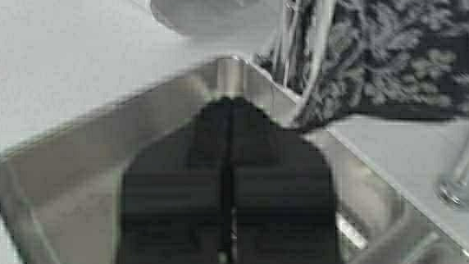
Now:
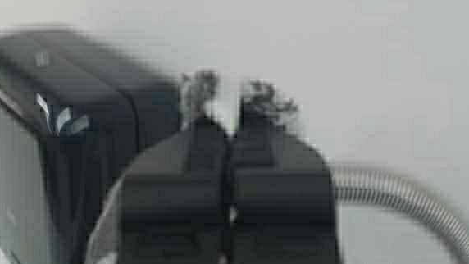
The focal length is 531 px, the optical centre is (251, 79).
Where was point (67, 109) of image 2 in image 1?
out of view
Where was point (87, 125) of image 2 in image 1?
out of view
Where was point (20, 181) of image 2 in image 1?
out of view
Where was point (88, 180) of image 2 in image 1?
out of view
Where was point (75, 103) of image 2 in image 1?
out of view
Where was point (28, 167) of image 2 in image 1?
out of view
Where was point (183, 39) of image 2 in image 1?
out of view
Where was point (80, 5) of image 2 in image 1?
out of view
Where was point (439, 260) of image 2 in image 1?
out of view
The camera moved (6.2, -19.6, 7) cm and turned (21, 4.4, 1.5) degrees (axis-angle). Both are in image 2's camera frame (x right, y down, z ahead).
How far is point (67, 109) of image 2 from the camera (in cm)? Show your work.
In image 1: out of view, so can't triangulate
Estimated depth ≈ 51.3 cm
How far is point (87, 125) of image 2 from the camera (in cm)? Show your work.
In image 1: out of view, so can't triangulate
Estimated depth ≈ 49.8 cm
